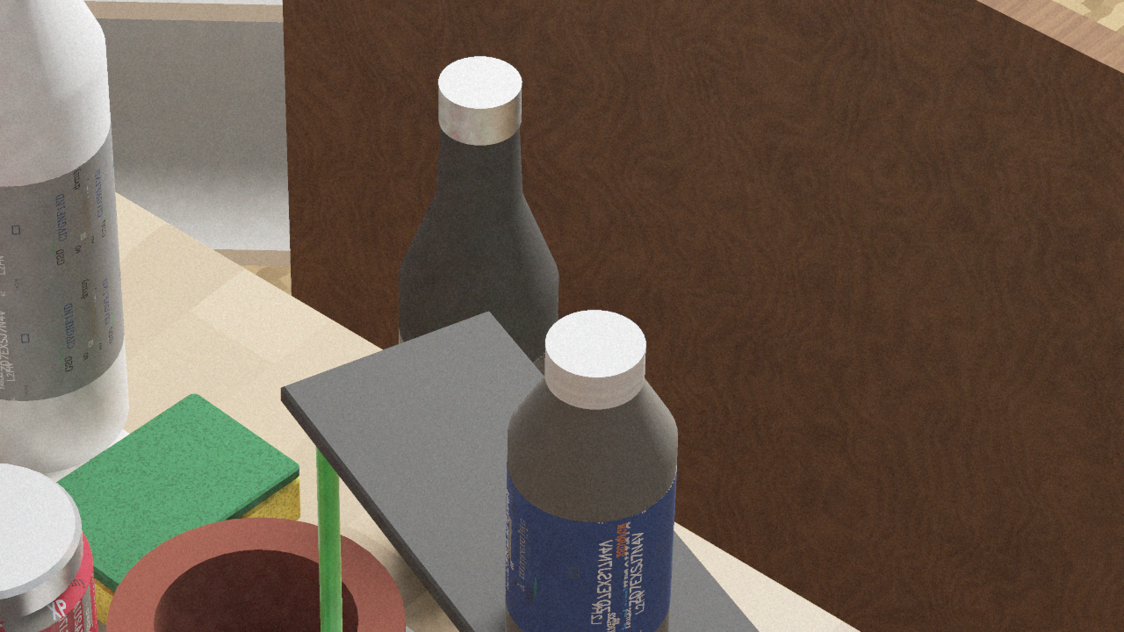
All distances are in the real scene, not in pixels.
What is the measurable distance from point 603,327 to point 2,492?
12.12 inches

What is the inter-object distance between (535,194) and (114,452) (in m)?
0.344

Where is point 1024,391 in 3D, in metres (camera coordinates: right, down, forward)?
(0.195, 0.032, 1.846)

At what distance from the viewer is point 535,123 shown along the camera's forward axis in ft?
6.474

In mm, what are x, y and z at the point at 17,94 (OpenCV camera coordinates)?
(-202, -82, 1625)

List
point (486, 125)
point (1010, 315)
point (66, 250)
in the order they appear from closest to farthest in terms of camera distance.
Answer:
1. point (486, 125)
2. point (66, 250)
3. point (1010, 315)

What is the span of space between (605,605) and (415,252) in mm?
307

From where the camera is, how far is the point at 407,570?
1.714 m

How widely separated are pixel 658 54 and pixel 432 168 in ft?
0.614

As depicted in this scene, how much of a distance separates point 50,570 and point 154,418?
0.236 metres

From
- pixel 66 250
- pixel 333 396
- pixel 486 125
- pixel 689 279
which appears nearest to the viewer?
pixel 333 396

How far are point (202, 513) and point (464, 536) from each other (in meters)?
0.298

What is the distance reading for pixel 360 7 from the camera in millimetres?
2015

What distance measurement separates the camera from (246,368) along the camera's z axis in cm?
180.0

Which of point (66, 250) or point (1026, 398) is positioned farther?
point (1026, 398)

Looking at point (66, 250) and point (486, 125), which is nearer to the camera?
point (486, 125)

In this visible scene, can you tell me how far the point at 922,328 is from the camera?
6.132 feet

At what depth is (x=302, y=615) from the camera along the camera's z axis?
1.671 meters

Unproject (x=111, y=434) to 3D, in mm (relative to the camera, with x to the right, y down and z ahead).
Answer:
(-181, 48, 1761)

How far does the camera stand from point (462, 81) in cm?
157.4

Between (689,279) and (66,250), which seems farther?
(689,279)

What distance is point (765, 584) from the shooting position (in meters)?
1.712

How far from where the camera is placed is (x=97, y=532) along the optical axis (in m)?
1.684
